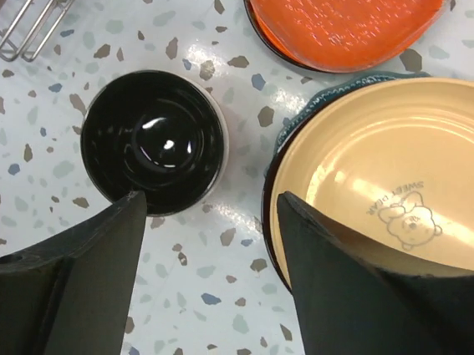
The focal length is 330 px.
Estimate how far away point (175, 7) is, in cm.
31.4
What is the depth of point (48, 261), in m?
0.071
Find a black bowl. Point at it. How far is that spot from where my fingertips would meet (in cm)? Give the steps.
Where the fingertips would meet: at (210, 199), depth: about 14.9 cm
Black bowl: at (153, 137), depth: about 29.3 cm
Ahead = object depth - fingertip depth = 29.3 - 14.9 = 14.4 cm
Right of the fingertips: about -5.2 cm
Down from the fingertips: about -3.8 cm
Total distance = sqrt(ahead^2 + right^2 + down^2) = sqrt(14.4^2 + (-5.2)^2 + (-3.8)^2) = 15.8 cm
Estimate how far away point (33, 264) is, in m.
0.068
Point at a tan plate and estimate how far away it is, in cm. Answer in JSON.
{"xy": [382, 160], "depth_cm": 24.4}
